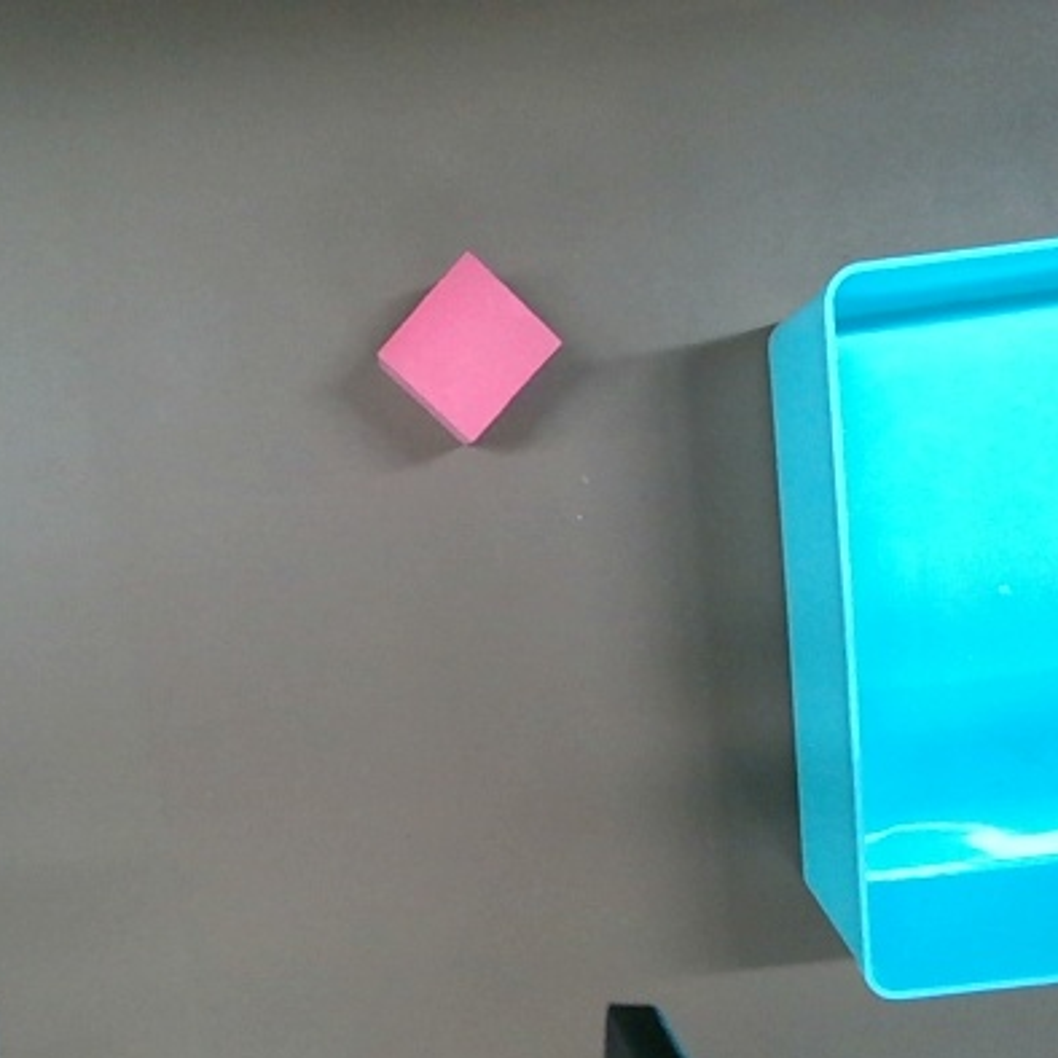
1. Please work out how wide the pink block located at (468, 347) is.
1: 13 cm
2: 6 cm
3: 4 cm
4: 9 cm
2
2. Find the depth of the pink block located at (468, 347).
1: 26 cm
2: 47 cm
2
